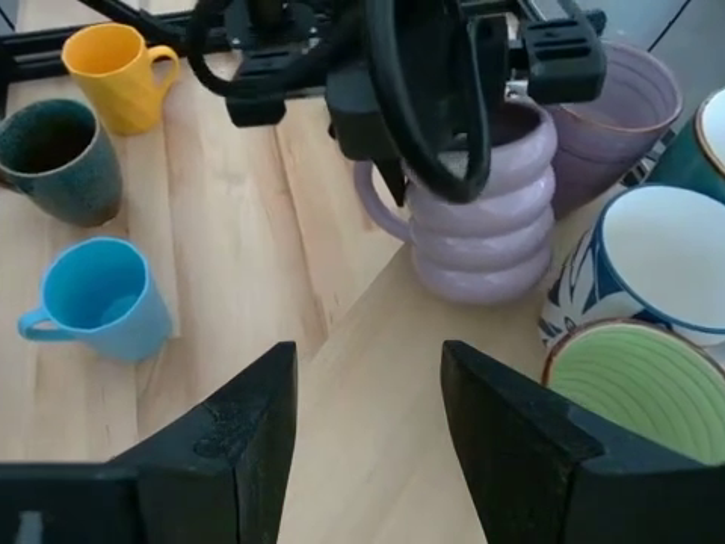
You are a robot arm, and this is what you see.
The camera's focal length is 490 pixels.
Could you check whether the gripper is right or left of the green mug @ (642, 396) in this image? left
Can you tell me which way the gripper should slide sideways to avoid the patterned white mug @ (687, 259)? left
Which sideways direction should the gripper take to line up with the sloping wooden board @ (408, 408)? right
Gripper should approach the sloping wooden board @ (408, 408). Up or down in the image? down
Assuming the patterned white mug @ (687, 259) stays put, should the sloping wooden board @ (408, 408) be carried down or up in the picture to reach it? up
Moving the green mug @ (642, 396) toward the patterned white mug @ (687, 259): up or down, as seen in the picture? up
